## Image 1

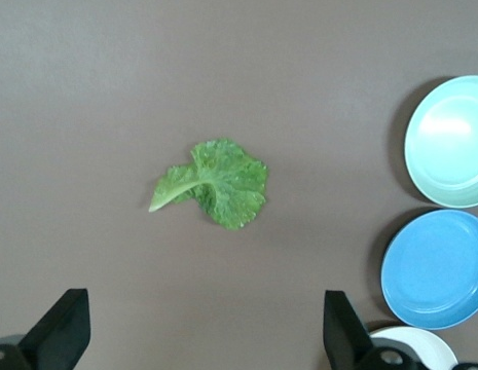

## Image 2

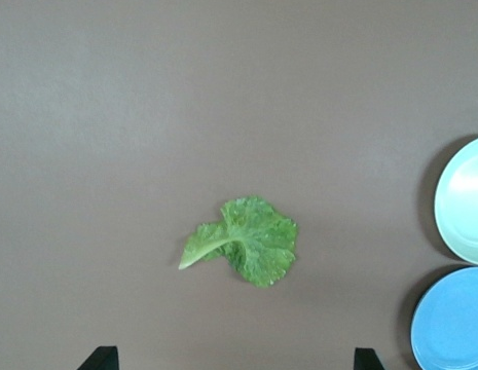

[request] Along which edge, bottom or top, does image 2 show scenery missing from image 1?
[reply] top
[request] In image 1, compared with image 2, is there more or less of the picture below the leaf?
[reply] more
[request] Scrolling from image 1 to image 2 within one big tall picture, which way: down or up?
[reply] up
